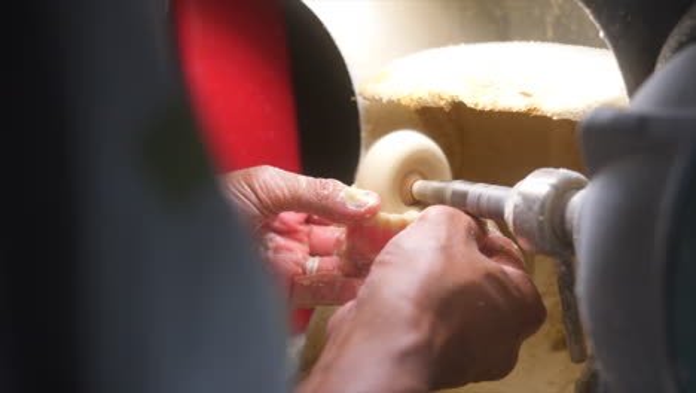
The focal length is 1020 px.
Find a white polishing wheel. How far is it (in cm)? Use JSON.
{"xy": [400, 168], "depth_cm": 58.1}
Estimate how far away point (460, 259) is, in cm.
46.1
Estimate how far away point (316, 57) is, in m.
0.641
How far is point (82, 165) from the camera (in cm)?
34.1
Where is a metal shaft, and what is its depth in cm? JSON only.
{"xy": [464, 197], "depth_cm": 48.7}
